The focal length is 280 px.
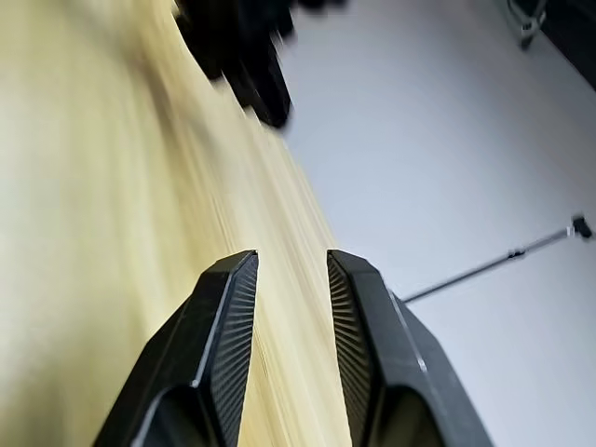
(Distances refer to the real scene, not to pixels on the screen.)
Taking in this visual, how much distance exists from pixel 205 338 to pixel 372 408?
37 mm

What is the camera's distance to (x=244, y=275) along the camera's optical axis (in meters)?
0.08

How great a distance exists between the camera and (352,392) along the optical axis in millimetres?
65

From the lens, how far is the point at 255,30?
184 millimetres

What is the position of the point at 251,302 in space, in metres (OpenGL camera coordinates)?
(-0.016, -0.022, -0.100)

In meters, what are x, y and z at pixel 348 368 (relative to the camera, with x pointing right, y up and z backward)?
(0.012, -0.030, -0.067)

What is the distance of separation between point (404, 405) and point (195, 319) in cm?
4.6

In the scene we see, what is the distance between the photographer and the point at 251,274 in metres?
0.10

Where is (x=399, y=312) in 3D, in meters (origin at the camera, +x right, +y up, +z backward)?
(0.023, -0.016, -0.062)

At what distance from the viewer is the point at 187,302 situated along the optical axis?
0.07 metres

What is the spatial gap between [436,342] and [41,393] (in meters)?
0.10

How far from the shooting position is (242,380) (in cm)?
7.7

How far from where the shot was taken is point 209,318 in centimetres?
6.2

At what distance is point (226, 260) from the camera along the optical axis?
8.9cm

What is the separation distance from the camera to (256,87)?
0.19 meters
